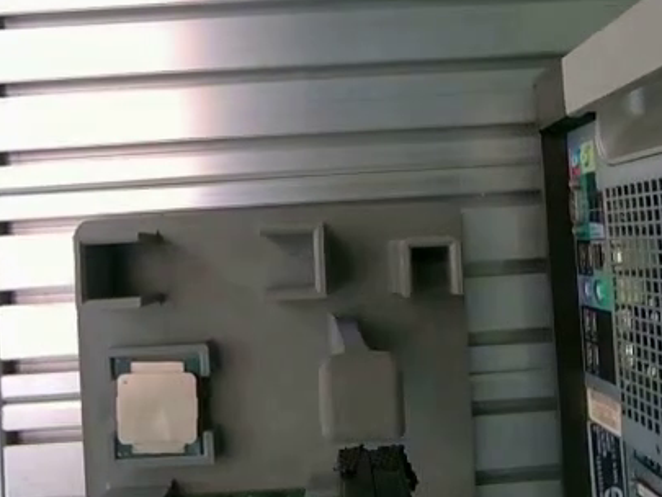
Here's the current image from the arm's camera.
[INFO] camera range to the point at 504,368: 37.5 centimetres
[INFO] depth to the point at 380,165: 37.3 centimetres
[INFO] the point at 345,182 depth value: 37.2 centimetres
